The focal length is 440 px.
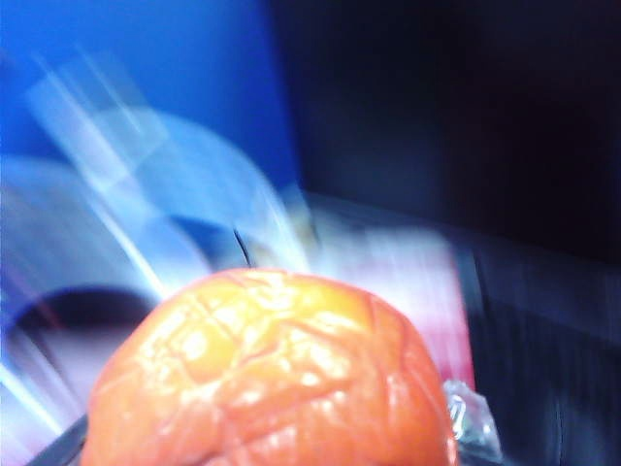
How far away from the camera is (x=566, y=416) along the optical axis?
39.1 centimetres

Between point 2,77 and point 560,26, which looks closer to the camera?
point 560,26

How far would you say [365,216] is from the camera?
1.492 ft

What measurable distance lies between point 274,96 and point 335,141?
34.6 cm

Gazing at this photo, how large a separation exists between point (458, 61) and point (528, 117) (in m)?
0.061

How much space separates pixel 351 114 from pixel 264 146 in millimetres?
377

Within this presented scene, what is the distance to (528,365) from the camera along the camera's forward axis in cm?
43.4

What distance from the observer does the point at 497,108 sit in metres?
0.307

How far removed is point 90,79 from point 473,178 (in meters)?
0.456

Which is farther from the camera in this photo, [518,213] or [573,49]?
[518,213]

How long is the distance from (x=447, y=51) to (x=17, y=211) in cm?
28.2

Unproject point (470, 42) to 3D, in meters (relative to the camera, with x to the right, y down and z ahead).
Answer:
(0.102, -0.126, 0.295)

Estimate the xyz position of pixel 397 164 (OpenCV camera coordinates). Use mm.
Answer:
(72, -60, 392)

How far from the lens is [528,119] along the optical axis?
298 mm

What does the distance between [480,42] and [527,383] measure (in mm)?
312

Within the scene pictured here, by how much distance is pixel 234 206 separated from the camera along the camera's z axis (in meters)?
0.744

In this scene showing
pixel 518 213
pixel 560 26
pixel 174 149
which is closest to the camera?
pixel 560 26

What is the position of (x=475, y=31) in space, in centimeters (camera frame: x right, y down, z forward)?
(10.4, -13.0, 28.9)

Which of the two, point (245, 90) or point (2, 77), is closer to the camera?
point (2, 77)

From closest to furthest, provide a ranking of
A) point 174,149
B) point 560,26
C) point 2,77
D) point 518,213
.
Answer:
point 560,26
point 518,213
point 2,77
point 174,149

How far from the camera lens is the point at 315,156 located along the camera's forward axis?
456mm

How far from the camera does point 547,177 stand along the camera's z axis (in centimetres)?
31.0

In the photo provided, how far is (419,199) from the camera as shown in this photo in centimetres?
39.6
